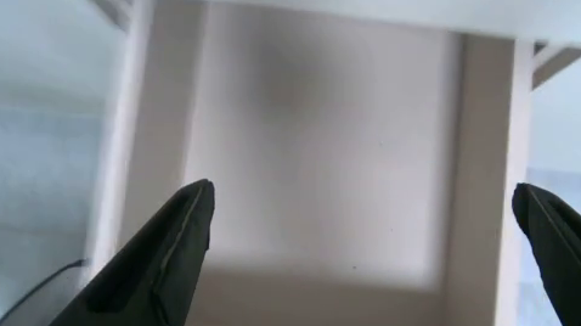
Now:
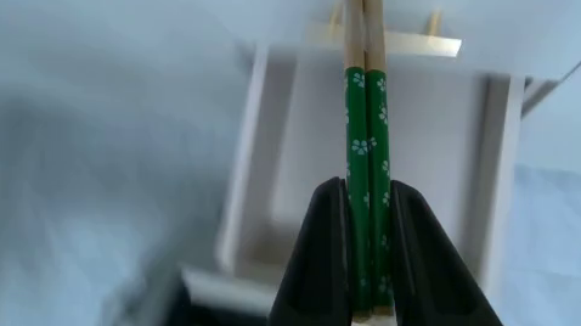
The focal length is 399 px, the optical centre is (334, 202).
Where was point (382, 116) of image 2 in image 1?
moved
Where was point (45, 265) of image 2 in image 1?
out of view
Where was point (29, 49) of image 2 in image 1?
out of view
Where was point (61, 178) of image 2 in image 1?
out of view
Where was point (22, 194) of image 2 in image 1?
out of view
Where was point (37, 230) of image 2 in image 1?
out of view
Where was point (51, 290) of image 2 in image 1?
out of view
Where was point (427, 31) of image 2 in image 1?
out of view
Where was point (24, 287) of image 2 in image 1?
out of view
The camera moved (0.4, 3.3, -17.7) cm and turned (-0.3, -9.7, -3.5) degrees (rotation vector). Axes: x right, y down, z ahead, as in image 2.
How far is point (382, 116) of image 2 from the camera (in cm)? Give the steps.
Match in image 1: it moved, so can't triangulate
Depth ≈ 13.1 cm
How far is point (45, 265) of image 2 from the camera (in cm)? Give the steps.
Match in image 1: out of view, so can't triangulate
Depth ≈ 113.6 cm
